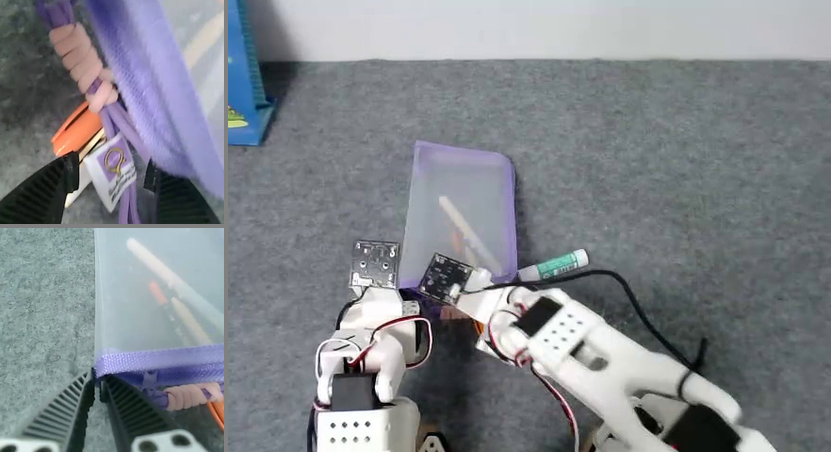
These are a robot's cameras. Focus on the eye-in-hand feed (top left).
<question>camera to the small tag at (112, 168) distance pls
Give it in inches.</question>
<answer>approximately 5.1in</answer>
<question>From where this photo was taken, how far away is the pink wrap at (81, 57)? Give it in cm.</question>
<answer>approximately 12.7cm</answer>
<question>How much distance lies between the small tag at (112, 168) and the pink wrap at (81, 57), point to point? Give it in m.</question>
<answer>approximately 0.058m</answer>
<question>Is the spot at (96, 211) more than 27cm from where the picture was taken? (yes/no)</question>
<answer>no</answer>
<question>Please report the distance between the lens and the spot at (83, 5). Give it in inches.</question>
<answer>approximately 5.5in</answer>
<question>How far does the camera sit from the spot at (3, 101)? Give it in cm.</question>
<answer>approximately 13.6cm</answer>
